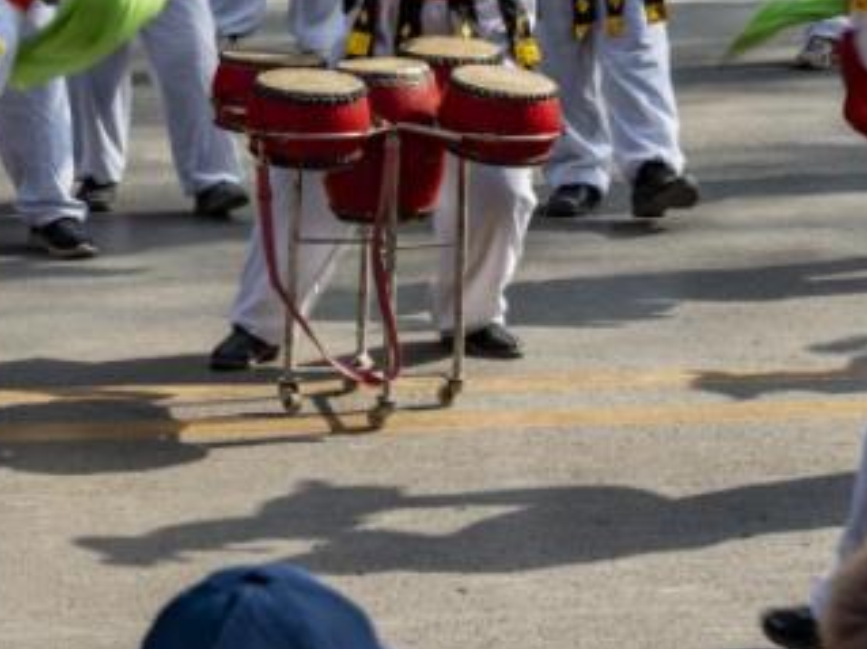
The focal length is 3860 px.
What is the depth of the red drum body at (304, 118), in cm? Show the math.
Edge pixels: (251, 120), (374, 120)
Actual size: about 27.3 cm
Apparent size = 374 - 251 = 123 px
Depth = focal length * actual size / apparent size = 3860 * 27.3 / 123 = 856.7 cm
